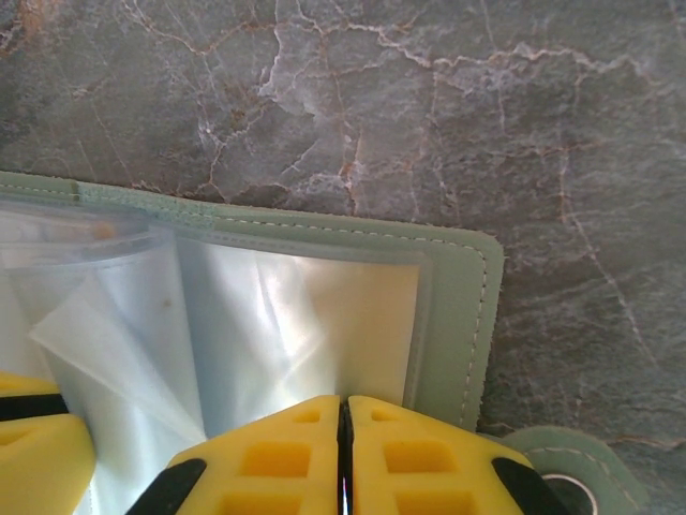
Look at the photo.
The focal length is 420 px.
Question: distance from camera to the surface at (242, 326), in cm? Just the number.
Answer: 9.4

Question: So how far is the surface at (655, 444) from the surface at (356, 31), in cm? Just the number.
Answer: 9.4

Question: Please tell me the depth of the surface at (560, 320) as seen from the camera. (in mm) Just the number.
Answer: 77

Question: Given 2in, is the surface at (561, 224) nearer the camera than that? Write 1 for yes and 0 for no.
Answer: 0

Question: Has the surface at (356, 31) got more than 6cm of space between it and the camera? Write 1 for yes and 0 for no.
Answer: 1

